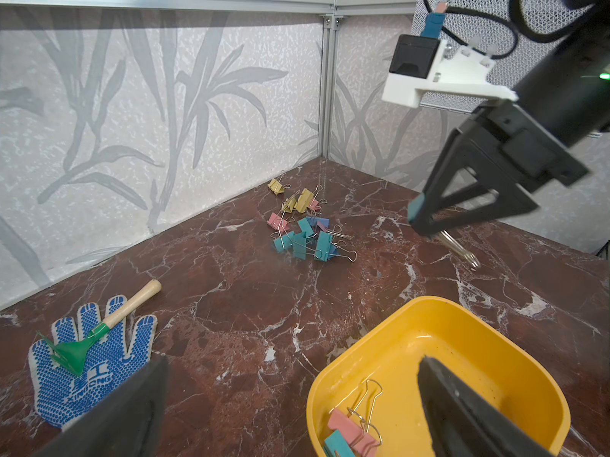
Q: In this picture, how far from the camera is point (500,302)? Tell me briefly.
A: Estimated at 43.9 cm.
Q: What distance is point (309,220) from the camera at? Tell me briefly.
A: Approximately 57.0 cm.
Q: i need the depth for point (225,59)
Tell me briefly.
A: Maybe 56.4 cm.
